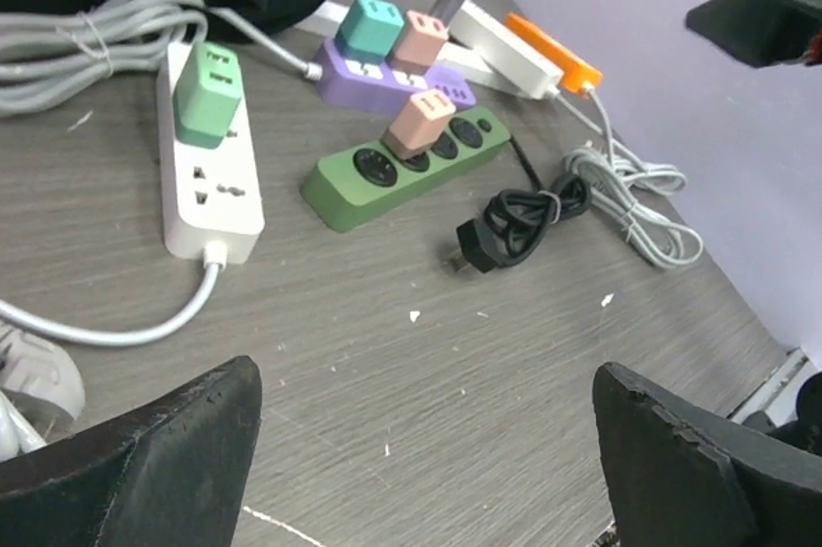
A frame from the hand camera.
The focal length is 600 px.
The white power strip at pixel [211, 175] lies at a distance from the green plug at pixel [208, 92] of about 0.048 meters.
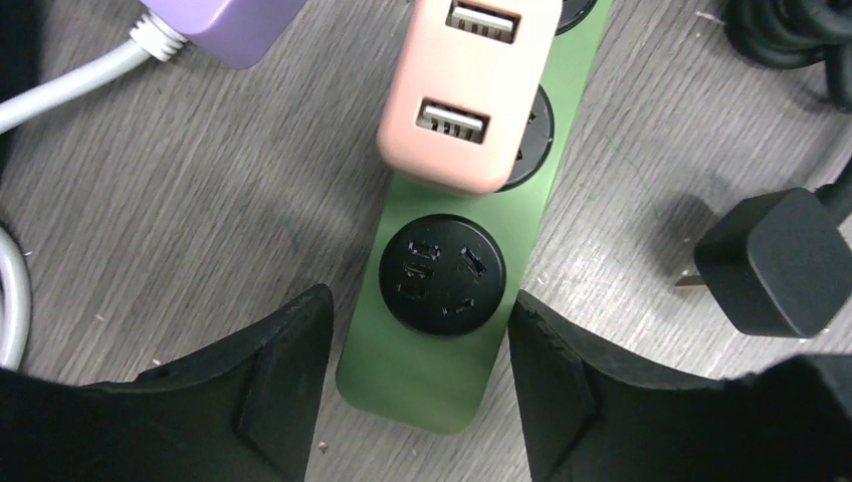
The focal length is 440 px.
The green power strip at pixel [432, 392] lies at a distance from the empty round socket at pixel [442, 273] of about 0.036 meters.
